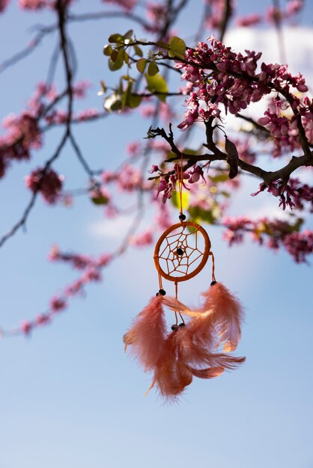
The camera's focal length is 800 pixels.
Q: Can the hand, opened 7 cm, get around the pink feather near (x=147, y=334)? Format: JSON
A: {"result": true}
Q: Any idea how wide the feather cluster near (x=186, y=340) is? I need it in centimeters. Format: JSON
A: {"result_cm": 11.0}
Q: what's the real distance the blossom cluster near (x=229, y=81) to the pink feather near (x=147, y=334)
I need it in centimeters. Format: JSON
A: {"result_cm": 25.4}
